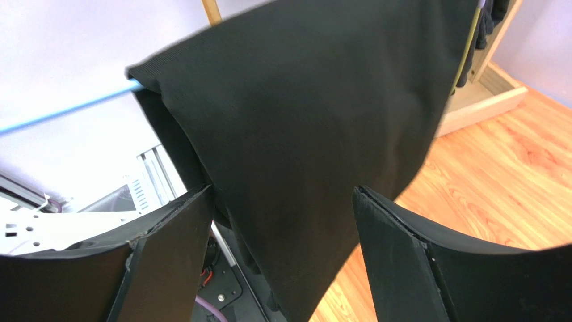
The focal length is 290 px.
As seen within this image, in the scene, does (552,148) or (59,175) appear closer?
(552,148)

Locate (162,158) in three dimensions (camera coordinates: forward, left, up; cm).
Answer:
(68.4, 28.4, 0.5)

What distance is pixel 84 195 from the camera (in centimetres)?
65.9

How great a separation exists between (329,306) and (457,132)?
44.1 cm

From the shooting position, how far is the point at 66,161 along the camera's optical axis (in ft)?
1.997

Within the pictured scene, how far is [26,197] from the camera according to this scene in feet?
1.939

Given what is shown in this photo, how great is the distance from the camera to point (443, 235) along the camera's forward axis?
0.083 metres

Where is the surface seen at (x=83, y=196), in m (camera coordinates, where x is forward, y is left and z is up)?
(0.658, 0.459, -0.084)

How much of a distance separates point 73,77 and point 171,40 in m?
0.186

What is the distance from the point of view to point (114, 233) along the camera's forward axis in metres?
0.088

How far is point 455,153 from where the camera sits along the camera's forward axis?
1.908 ft

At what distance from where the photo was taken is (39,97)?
0.504 meters

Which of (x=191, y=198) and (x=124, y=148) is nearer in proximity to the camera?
(x=191, y=198)

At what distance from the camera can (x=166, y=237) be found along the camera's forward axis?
0.307ft

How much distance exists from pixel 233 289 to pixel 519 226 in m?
0.501

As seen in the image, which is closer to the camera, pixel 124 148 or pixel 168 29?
pixel 168 29

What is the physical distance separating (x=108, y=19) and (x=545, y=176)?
82.5 cm

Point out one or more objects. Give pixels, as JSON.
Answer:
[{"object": "blue bar", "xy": [81, 107]}]
